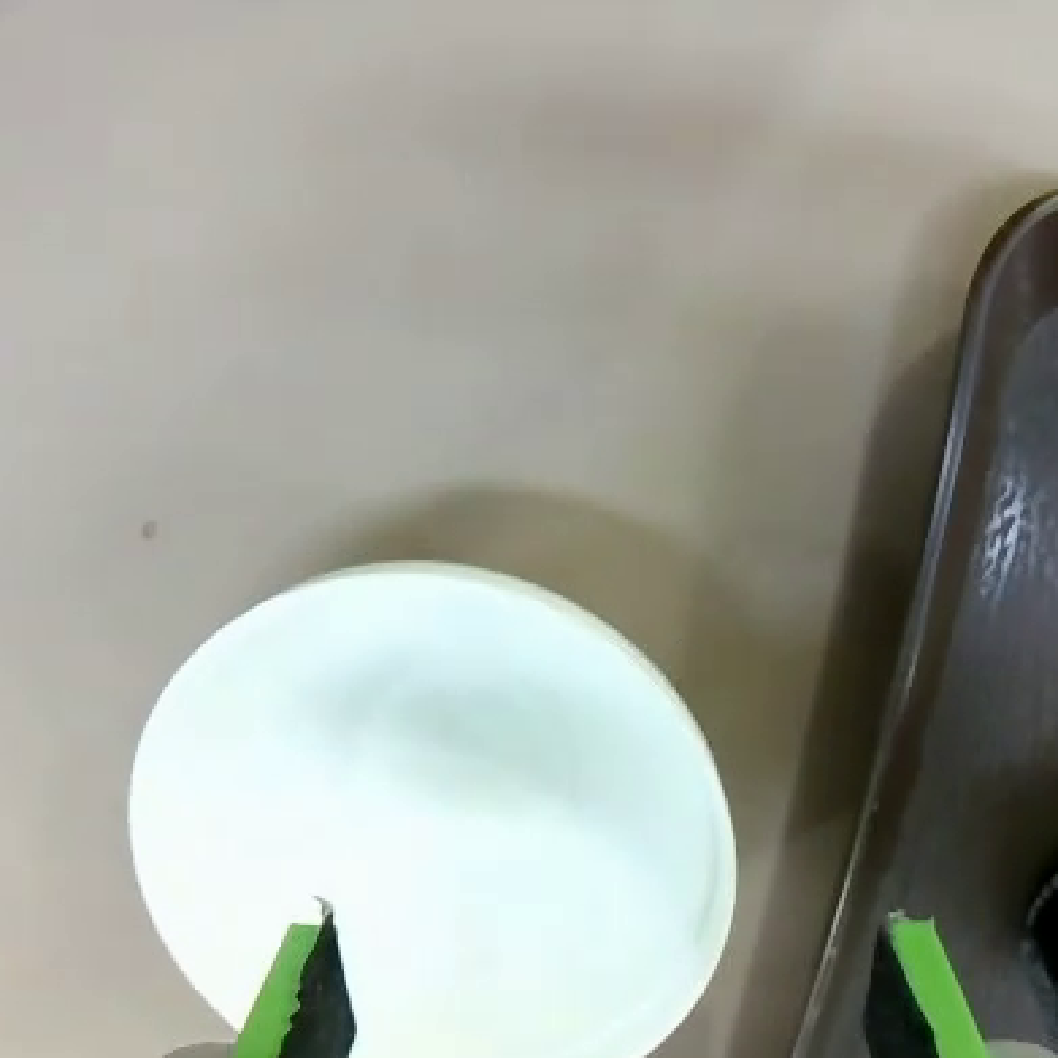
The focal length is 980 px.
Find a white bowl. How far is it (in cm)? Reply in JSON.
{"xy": [426, 745], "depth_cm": 20.6}
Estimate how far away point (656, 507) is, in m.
0.194
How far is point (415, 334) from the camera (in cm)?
18.6
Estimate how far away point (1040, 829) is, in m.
0.206
